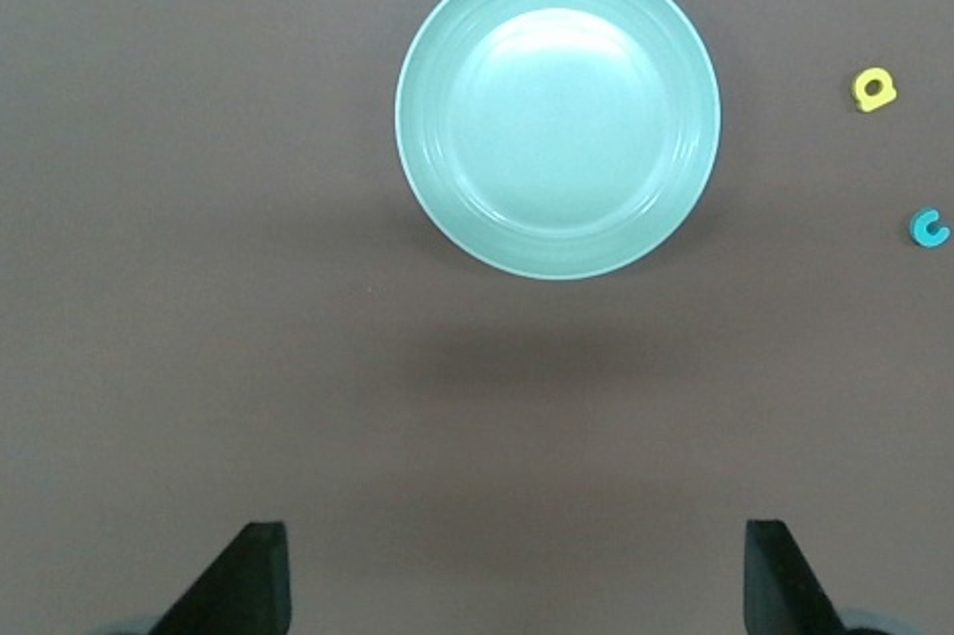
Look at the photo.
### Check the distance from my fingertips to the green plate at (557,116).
roughly 0.357 meters

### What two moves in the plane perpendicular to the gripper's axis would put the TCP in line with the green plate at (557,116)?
0.004 meters right, 0.114 meters up

